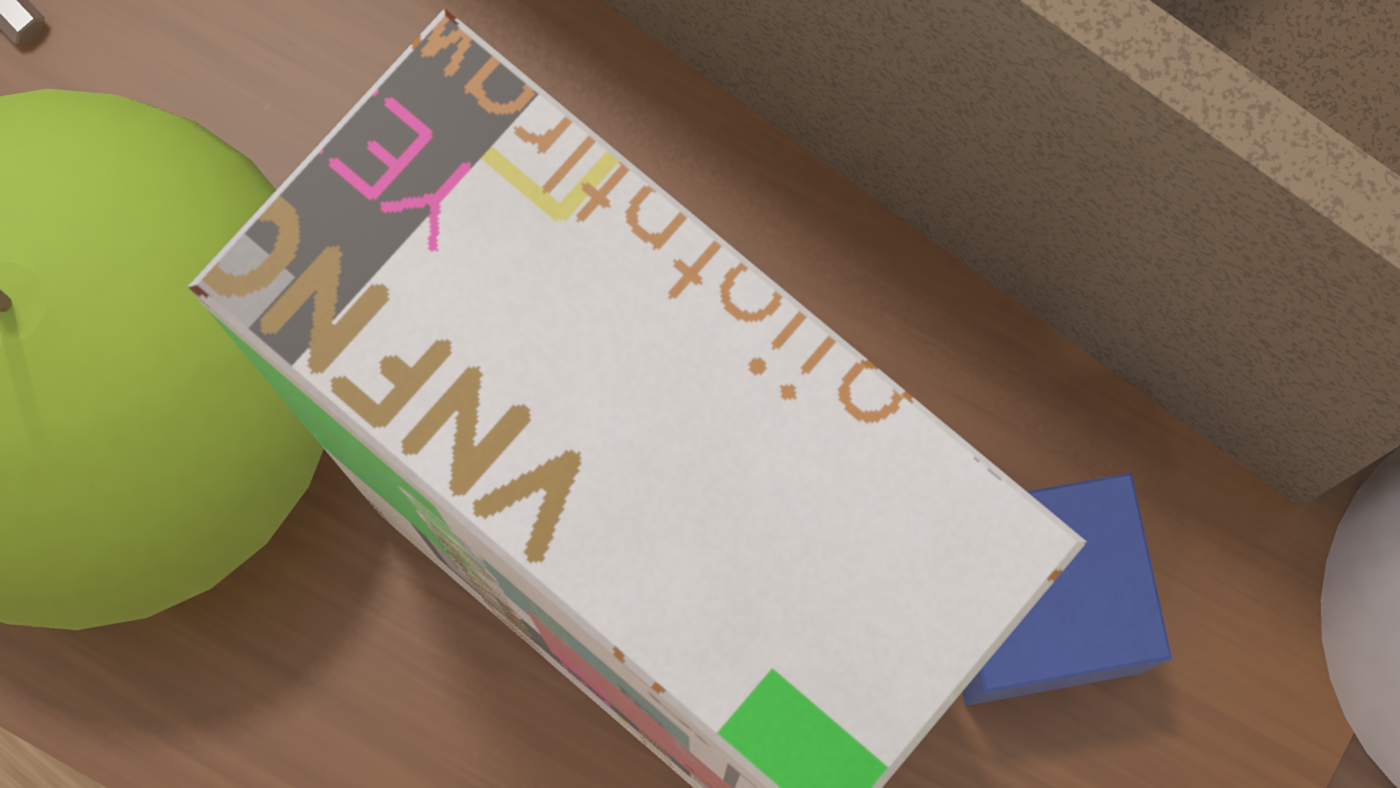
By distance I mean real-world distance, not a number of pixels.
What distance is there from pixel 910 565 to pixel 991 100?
11.7cm

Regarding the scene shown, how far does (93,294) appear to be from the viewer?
13.98 inches

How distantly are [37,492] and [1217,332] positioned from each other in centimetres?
17.4

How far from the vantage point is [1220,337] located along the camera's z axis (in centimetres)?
37.7

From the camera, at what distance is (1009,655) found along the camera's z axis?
391 millimetres

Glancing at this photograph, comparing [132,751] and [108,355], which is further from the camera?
[132,751]

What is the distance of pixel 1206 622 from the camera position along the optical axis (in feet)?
1.385

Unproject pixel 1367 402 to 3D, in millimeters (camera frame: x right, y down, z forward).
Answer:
(95, 1, 359)

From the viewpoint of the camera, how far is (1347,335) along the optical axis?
34.2cm

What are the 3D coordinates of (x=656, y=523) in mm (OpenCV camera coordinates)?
(-4, 13, 256)

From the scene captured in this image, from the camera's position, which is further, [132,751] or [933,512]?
[132,751]

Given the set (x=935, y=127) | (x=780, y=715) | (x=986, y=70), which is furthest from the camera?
(x=935, y=127)

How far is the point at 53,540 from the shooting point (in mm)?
360

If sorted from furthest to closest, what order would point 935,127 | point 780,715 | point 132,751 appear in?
point 132,751
point 935,127
point 780,715

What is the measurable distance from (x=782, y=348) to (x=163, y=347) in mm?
129

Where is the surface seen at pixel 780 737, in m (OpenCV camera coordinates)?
(0.008, 0.034, 0.252)

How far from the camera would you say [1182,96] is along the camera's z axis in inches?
12.38

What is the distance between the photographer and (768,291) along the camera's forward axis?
0.856ft

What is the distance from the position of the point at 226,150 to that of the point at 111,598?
0.070 meters

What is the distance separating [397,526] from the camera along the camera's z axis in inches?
16.03

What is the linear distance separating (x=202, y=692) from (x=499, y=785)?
0.170 feet

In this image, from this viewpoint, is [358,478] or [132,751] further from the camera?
[132,751]

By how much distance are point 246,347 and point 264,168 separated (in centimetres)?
16.5
